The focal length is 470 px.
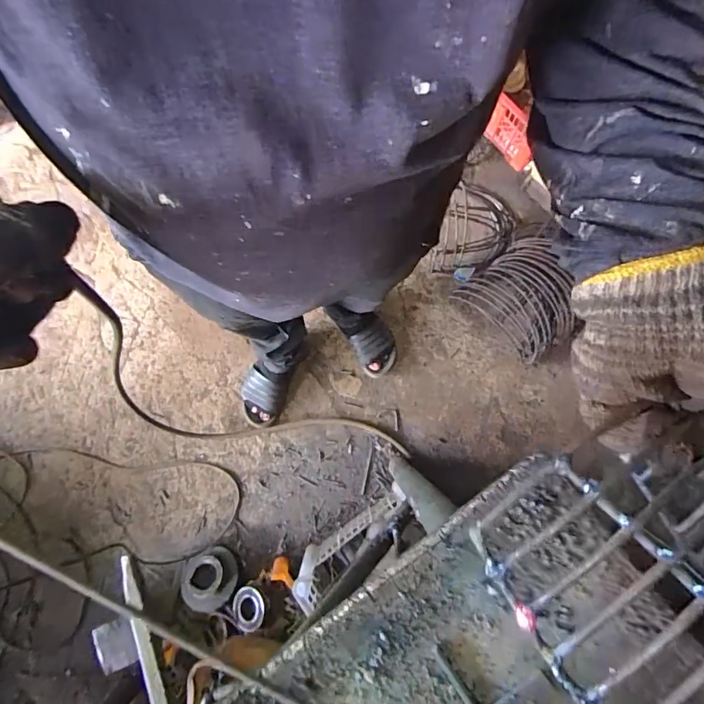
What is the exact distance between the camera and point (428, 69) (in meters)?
0.20

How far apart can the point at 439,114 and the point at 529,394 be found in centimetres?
110.4

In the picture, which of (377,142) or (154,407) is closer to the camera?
(377,142)

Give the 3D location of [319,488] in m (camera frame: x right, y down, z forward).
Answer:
(-0.082, 0.341, 1.170)

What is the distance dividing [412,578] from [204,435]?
0.99 metres

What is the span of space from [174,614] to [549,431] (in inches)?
40.07

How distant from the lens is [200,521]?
1.16 meters

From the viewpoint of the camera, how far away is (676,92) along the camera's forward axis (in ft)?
0.75

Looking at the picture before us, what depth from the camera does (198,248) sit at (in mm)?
281

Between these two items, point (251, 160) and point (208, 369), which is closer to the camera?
point (251, 160)

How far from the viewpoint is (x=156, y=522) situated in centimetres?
117.1

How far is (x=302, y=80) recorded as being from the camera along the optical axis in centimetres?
20.2

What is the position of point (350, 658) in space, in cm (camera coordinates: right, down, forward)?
(-0.1, 18.8, 28.8)

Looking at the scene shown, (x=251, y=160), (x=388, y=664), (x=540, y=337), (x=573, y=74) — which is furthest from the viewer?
(x=540, y=337)

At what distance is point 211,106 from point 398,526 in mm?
581

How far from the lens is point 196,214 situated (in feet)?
0.81

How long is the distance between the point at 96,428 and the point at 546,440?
1.16 metres

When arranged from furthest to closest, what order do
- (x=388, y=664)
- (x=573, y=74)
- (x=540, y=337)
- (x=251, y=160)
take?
1. (x=540, y=337)
2. (x=388, y=664)
3. (x=573, y=74)
4. (x=251, y=160)

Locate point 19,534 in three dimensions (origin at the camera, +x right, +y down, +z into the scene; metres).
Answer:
(-0.788, 0.433, 1.110)

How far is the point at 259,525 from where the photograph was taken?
3.776 feet

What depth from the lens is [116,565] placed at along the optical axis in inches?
44.74

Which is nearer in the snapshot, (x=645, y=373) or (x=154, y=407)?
(x=645, y=373)

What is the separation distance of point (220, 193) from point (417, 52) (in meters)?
0.11
